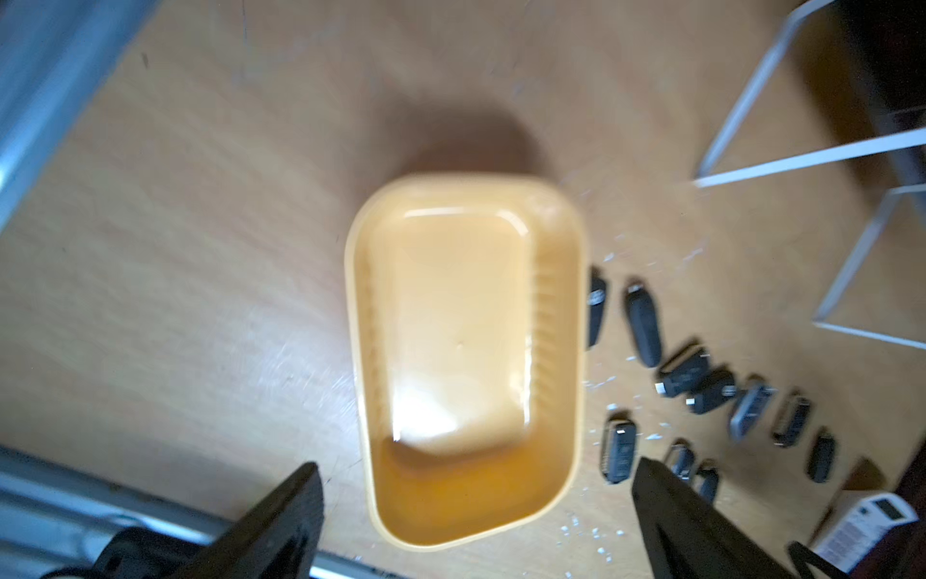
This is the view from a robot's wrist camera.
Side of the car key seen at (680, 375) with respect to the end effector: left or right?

Right

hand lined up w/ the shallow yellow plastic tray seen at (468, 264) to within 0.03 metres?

Yes

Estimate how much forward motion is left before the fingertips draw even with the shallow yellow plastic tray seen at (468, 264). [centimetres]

Roughly 19.8 centimetres

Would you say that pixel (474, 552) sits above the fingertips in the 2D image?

No

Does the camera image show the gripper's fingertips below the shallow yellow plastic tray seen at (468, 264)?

Yes

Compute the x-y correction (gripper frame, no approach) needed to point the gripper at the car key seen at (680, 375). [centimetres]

22.7 centimetres to the right, 15.0 centimetres down

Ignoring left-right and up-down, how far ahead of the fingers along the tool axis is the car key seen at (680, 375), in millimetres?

Roughly 219 millimetres

